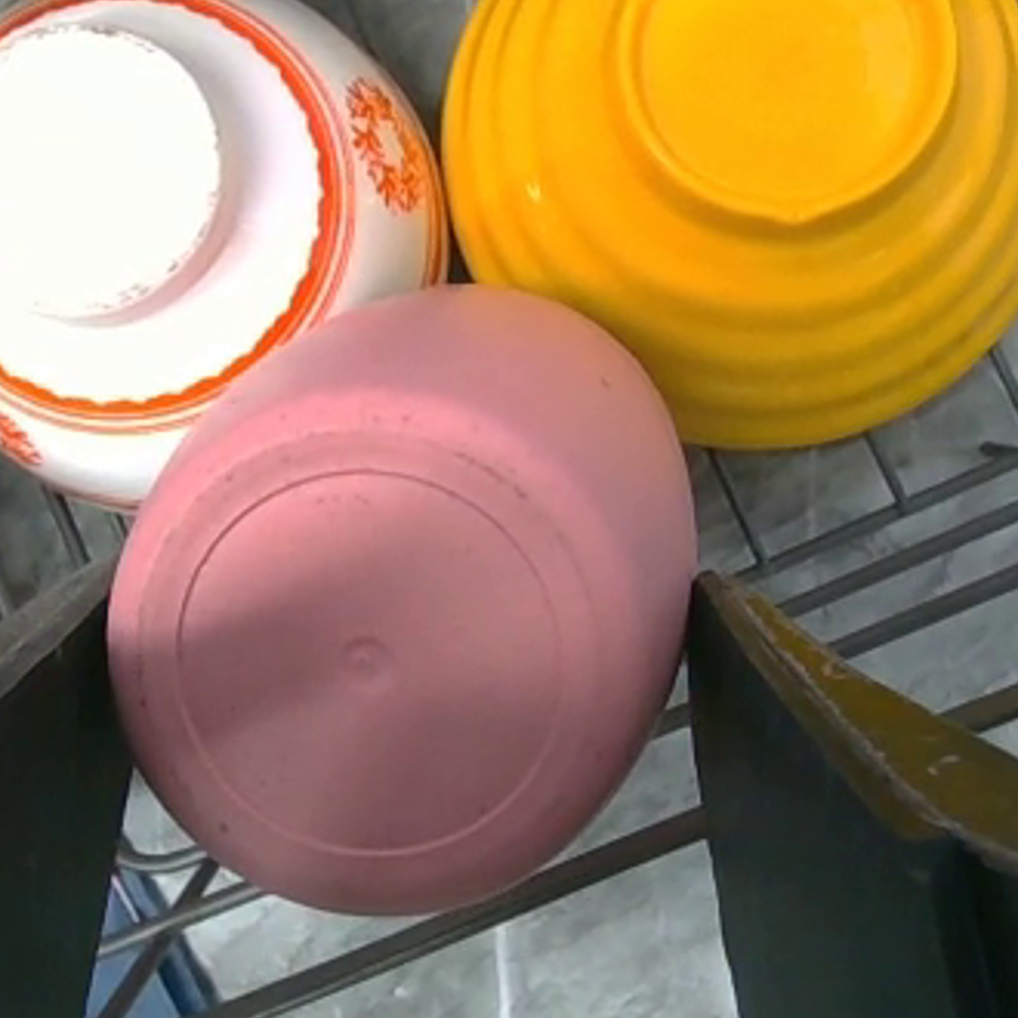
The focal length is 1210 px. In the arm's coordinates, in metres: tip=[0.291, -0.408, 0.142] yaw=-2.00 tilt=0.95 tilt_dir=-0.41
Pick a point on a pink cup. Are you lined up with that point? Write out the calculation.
Pink cup: pixel (411, 553)
Where the gripper would land, going straight down: (426, 595)
Gap right in the image ≈ 0.001 m
Gap up in the image ≈ 0.005 m
Image right, in the arm's axes = (cos(yaw), sin(yaw)) = (cos(-2.00), sin(-2.00)) = (-0.416, -0.909)
Image up, in the arm's axes = (-sin(yaw), cos(yaw)) = (0.909, -0.416)
Move = gap right × image right + gap up × image up = 0.001 × (-0.416, -0.909) + 0.005 × (0.909, -0.416) = (0.004, -0.003) m
New position = tip + move = (0.291, -0.408) + (0.004, -0.003) = (0.295, -0.411) m
Distance to move = √(0.004² + (-0.003)²) = 0.005 m
Lined up (within 0.02 m)? 0.005 < 0.02, so yes
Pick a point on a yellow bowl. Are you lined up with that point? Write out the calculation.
Yellow bowl: pixel (757, 112)
Where the gripper would land, going straight down: (426, 595)
Gap right in the image ≈ 0.051 m
Gap up in the image ≈ 0.078 m
Image right, in the arm's axes = (cos(yaw), sin(yaw)) = (cos(-2.00), sin(-2.00)) = (-0.416, -0.909)
Image up, in the arm's axes = (-sin(yaw), cos(yaw)) = (0.909, -0.416)
Move = gap right × image right + gap up × image up = 0.051 × (-0.416, -0.909) + 0.078 × (0.909, -0.416) = (0.050, -0.079) m
New position = tip + move = (0.291, -0.408) + (0.050, -0.079) = (0.341, -0.487) m
Distance to move = √(0.050² + (-0.079)²) = 0.093 m
Lined up (within 0.02 m)? 0.093 ≥ 0.02, so no
